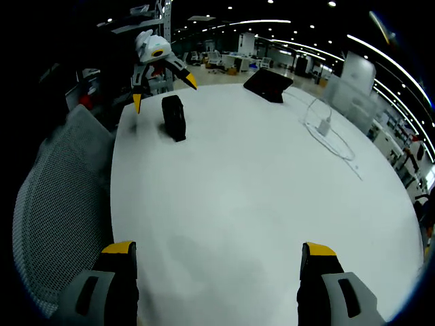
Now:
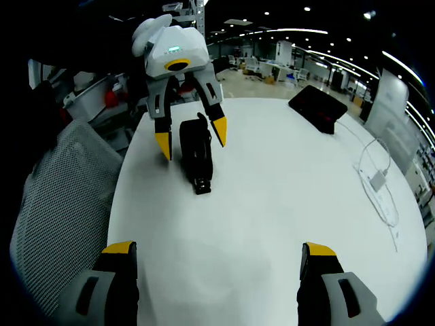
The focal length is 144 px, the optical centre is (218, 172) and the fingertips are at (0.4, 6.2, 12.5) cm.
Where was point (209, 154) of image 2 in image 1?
[182, 116]
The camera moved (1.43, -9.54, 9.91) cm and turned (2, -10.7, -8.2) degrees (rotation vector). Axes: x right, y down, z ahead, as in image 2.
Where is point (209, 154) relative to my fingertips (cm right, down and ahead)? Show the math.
In image 1: (182, 116)
Lens distortion: too large to triangulate
Depth by eye ≈ 20.9 cm
Right of the camera = (x - centre x) · depth / focal length = (209 - 218) · 20.9 / 144 = -1.3 cm
Down from the camera = (y - centre y) · depth / focal length = (154 - 172) · 20.9 / 144 = -2.6 cm
From the fingertips = (right, down, depth) - fingertips = (-1.3, -2.6, 20.9) - (0.4, 6.2, 12.5) = (-1.7, -8.8, 8.4) cm
Is that point where the fingertips would close? no
